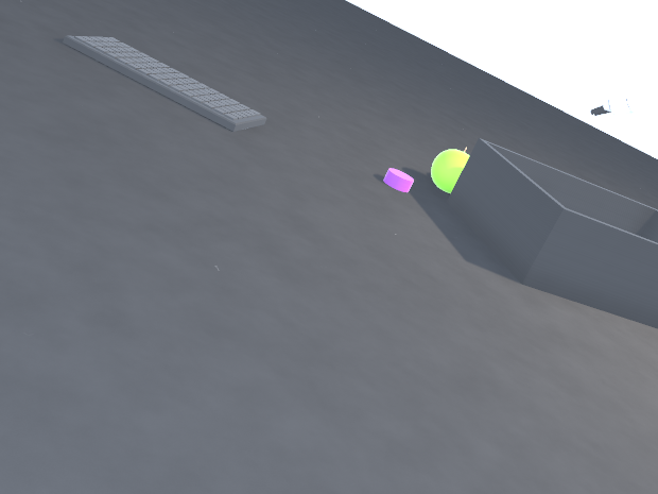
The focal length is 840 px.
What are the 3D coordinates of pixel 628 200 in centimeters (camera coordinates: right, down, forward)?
(53.8, -8.4, 149.6)

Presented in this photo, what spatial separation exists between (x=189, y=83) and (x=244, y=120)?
0.413 feet

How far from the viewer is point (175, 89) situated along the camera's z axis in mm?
1259

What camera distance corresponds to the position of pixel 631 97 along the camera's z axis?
1.78 m

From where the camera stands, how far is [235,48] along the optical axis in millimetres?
1904

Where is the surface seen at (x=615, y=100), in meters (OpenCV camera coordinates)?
(0.613, -0.314, 1.789)

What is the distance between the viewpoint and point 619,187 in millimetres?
2603

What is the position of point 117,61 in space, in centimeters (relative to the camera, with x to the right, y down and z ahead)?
(-31.8, -27.9, 127.2)

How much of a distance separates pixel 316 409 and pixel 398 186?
0.76 metres

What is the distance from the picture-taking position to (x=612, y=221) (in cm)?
150.8

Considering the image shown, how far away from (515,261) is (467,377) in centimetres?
42.9

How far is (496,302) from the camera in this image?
40.98 inches

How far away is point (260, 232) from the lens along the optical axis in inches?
36.00

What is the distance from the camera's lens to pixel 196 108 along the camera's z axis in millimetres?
1246

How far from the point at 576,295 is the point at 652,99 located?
75.1 cm

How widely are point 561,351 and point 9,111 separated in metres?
0.68

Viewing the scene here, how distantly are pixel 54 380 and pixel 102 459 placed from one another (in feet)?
0.24

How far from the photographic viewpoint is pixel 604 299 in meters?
1.21
